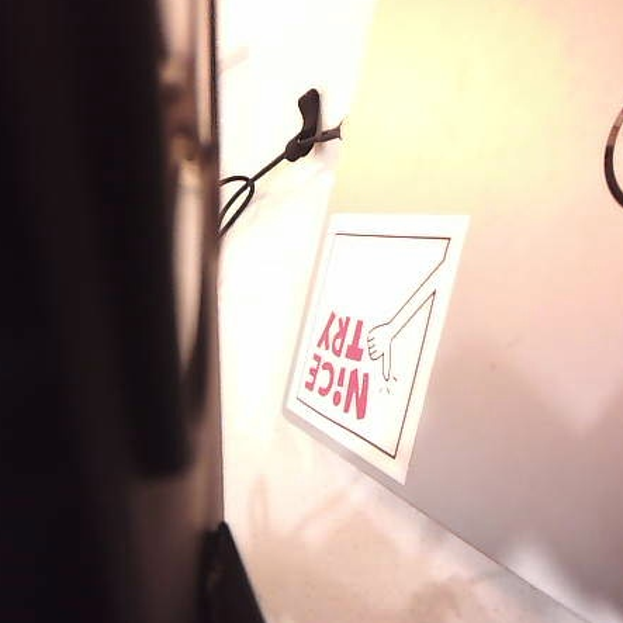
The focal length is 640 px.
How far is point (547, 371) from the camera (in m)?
0.168
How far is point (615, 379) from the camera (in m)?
0.151
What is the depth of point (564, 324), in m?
0.166
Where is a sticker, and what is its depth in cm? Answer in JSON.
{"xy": [376, 308], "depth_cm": 24.3}
